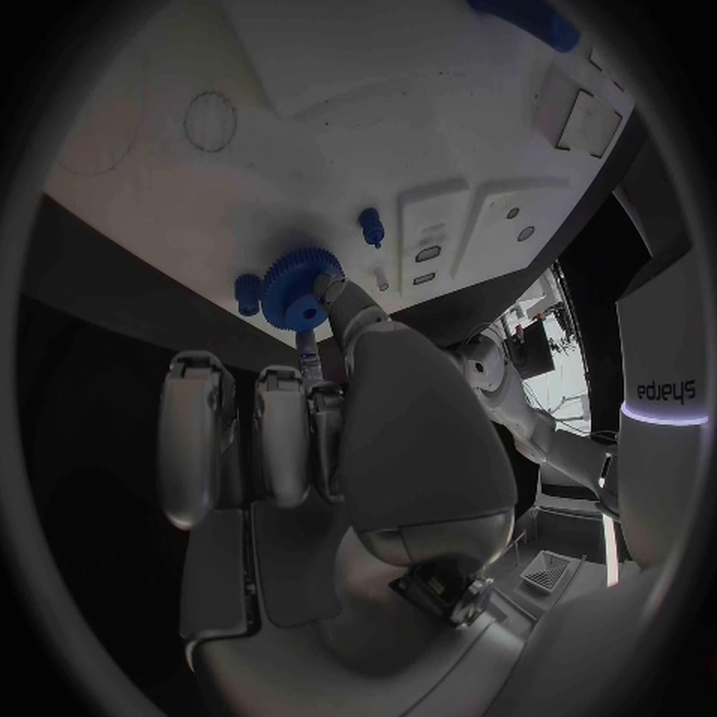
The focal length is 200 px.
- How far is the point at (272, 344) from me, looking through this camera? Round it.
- 10 in
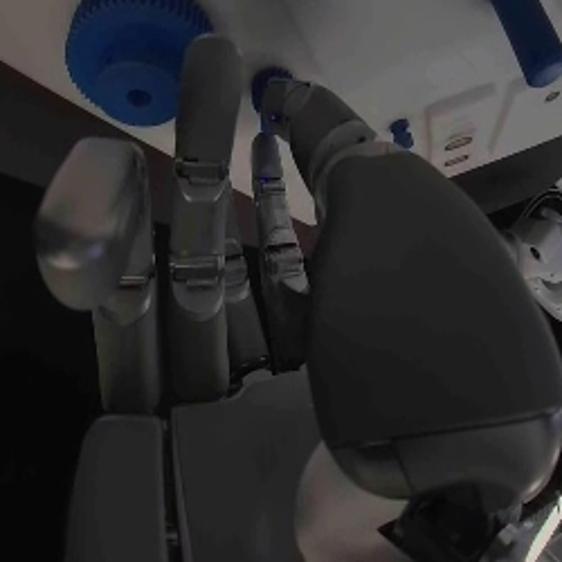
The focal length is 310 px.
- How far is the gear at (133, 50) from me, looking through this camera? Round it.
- 3 in
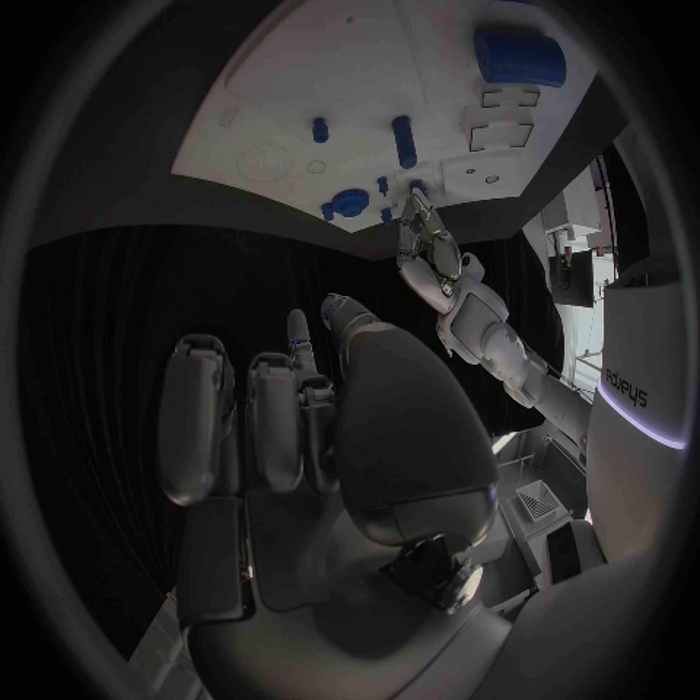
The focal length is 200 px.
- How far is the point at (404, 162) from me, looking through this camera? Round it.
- 5 in
